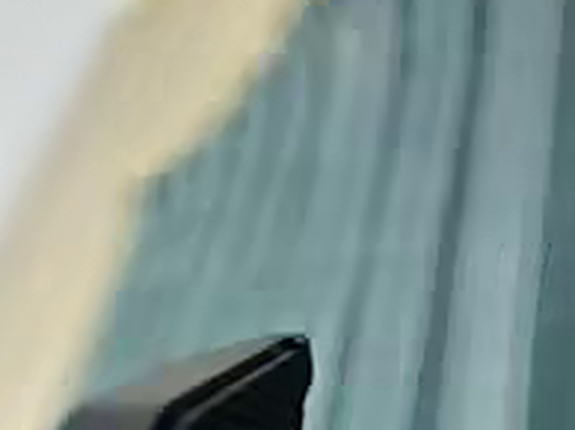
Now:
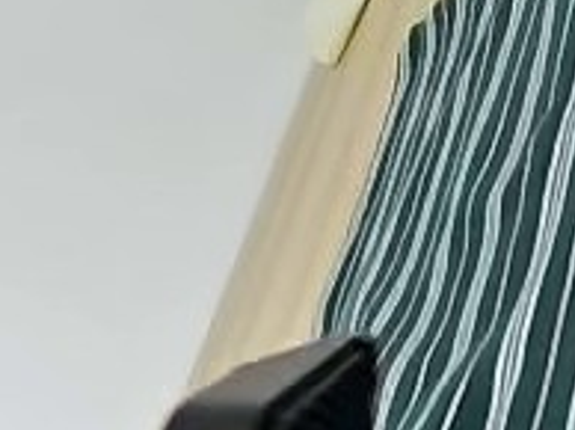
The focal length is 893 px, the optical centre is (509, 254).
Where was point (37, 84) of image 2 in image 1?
out of view
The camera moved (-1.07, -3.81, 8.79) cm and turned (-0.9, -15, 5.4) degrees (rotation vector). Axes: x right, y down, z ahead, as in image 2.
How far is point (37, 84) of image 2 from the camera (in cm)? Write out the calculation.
In image 1: out of view, so can't triangulate
Depth ≈ 69.1 cm
